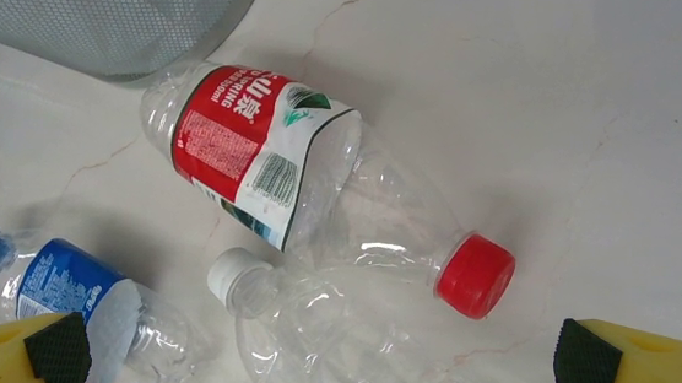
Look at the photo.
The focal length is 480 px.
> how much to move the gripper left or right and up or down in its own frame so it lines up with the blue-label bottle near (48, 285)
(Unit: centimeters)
18 to the left, 13 down
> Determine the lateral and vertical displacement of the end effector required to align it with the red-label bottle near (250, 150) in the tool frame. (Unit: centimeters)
4 to the left, 4 down
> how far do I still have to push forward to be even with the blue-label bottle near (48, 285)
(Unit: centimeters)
17
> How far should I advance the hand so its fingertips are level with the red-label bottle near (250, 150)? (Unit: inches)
7
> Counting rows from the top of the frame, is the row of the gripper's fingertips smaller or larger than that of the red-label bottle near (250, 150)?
larger
